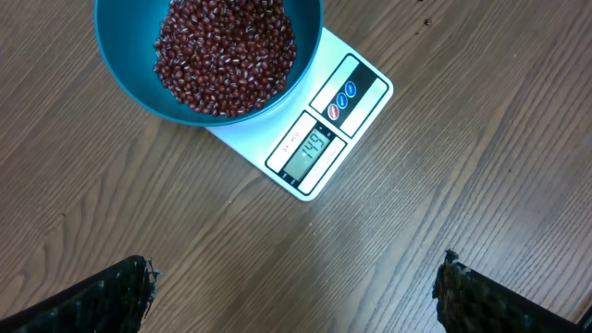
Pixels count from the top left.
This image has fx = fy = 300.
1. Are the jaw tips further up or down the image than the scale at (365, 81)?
down
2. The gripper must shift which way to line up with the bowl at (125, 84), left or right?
left
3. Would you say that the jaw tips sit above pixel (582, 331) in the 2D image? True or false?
true
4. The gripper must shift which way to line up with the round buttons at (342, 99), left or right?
right
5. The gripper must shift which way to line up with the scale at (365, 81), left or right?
right
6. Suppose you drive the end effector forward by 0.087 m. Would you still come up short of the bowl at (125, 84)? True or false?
true
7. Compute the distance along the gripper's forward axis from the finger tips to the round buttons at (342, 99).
about 230 mm
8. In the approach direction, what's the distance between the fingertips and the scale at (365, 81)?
about 240 mm
